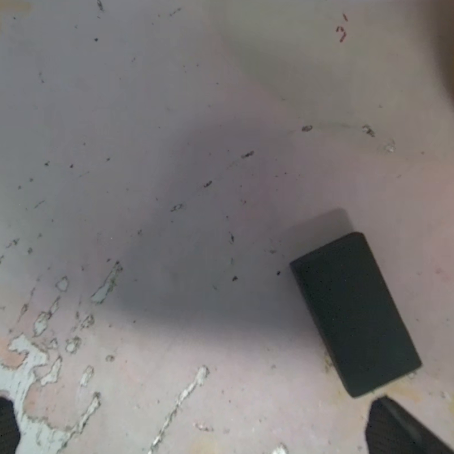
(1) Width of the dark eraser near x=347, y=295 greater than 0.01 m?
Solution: Yes
